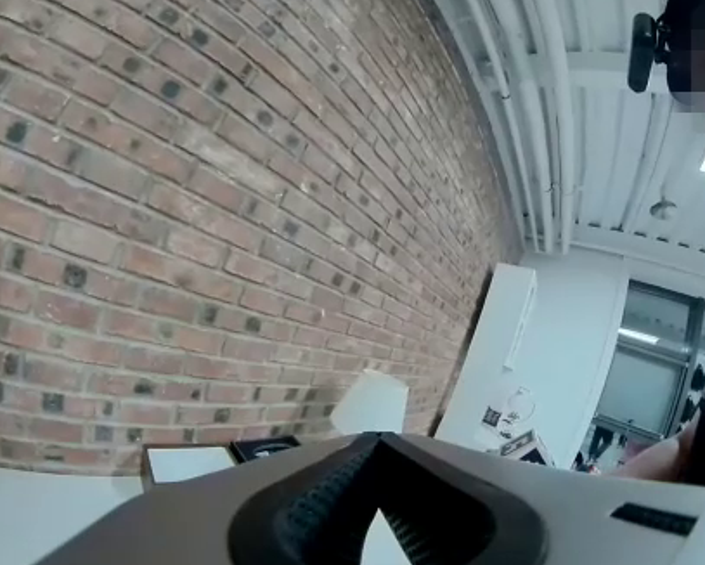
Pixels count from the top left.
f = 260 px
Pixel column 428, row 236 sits 106.1cm from the camera.
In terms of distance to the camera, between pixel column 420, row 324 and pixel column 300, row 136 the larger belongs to pixel column 420, row 324.
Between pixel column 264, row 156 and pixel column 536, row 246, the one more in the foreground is pixel column 264, row 156.
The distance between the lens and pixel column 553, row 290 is 226.1cm.
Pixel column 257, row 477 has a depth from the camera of 6.8cm.
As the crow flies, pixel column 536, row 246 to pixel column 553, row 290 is 49.6cm.
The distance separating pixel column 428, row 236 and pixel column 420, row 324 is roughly 40.6cm.
